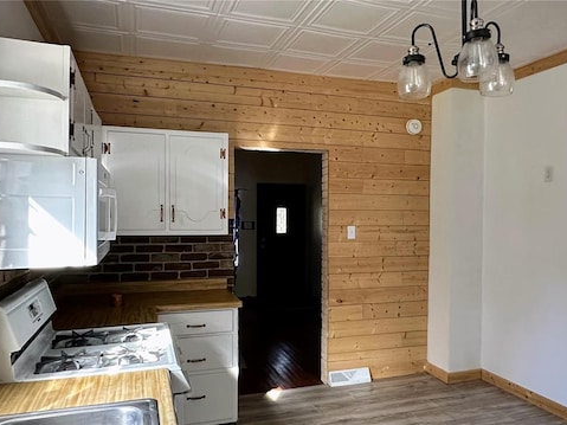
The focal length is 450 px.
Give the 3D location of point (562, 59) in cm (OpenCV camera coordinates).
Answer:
(195, -107, 310)

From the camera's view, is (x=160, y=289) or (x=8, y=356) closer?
(x=8, y=356)

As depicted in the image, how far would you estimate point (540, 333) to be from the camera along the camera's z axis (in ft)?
10.7

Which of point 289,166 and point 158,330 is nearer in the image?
point 158,330

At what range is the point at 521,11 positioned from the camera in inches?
97.7

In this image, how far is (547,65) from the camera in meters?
3.22

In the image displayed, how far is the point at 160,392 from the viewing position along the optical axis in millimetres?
1564

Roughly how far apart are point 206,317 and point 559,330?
2.44m

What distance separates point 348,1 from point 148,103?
1.66 metres

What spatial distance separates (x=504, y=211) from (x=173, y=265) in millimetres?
2665

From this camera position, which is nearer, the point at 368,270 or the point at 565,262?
the point at 565,262

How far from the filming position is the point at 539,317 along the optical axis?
327 cm

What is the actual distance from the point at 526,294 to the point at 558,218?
643 millimetres

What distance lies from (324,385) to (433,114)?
2.53 m

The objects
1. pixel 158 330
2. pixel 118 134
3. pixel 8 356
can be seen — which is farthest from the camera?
pixel 118 134

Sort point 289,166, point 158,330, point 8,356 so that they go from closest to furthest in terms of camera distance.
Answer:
point 8,356 → point 158,330 → point 289,166

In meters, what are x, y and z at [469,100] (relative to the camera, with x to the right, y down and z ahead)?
(1.57, -0.95, 3.76)

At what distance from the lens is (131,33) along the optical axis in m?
2.85

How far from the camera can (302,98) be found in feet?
12.0

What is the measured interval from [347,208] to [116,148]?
1877mm

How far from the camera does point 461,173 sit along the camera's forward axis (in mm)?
3738

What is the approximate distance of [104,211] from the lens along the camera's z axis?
2.05m

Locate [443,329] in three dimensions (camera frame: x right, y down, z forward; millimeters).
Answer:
(1363, 999, 3795)
